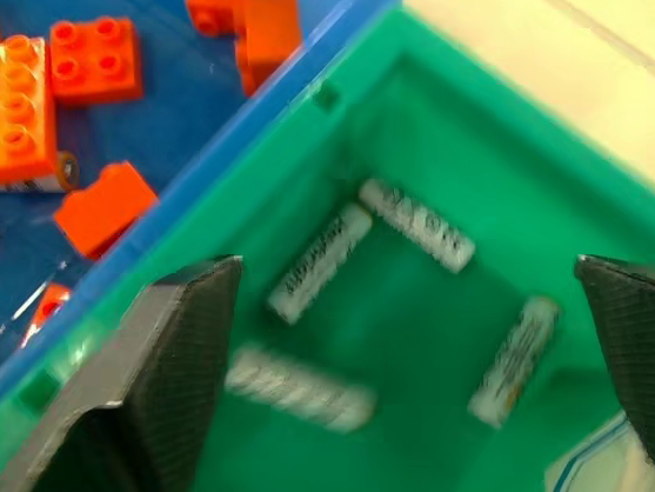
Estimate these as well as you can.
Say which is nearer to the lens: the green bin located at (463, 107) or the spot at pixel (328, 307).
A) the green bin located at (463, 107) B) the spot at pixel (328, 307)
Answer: A
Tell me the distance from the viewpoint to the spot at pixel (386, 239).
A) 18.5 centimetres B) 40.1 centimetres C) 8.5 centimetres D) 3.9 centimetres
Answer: A
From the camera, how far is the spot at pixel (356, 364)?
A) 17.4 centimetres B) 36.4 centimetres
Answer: A
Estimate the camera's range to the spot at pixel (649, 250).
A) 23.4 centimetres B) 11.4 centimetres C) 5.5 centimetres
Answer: B
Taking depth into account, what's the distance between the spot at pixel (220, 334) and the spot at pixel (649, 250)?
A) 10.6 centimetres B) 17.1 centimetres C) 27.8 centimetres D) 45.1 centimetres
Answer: A
